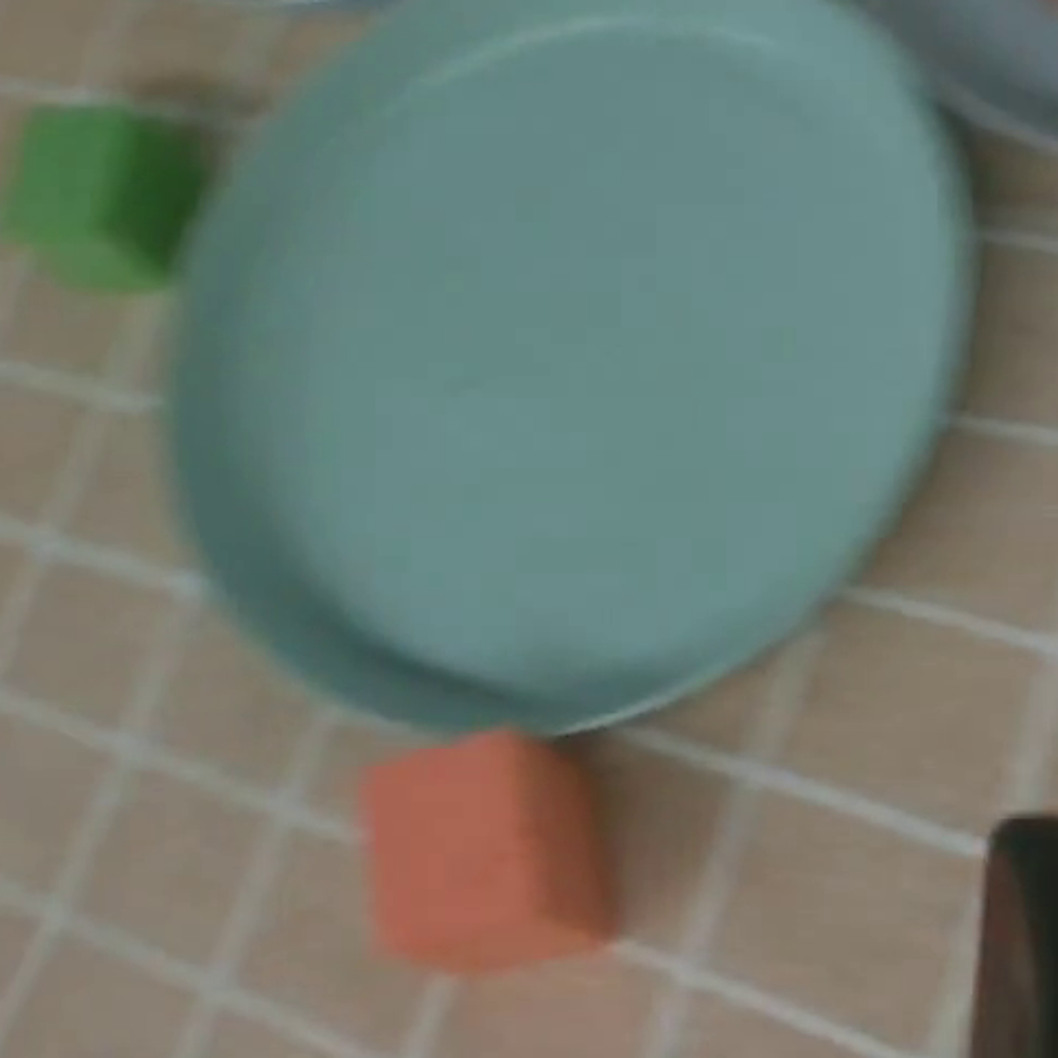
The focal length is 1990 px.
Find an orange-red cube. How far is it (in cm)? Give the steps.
Location: (490, 881)
Endpoints: (369, 873), (600, 832)
Apparent size = √((600 − 369)² + (873 − 832)²) = 235 px
Real size ≈ 4.5 cm
Distance = focal length × real size / apparent size = 1990 × 4.5 / 235 = 38.1 cm
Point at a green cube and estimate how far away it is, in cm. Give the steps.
Location: (99, 205)
Endpoints: (13, 167), (188, 226)
Apparent size = √((188 − 13)² + (226 − 167)²) = 185 px
Real size ≈ 4.4 cm
Distance = focal length × real size / apparent size = 1990 × 4.4 / 185 = 47.3 cm
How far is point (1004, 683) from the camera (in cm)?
36.6
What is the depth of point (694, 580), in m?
0.398
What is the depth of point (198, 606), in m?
0.455
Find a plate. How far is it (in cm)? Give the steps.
Location: (578, 266)
Endpoints: (186, 525), (946, 145)
Apparent size = √((946 − 186)² + (525 − 145)²) = 850 px
Real size ≈ 18.3 cm
Distance = focal length × real size / apparent size = 1990 × 18.3 / 850 = 42.8 cm
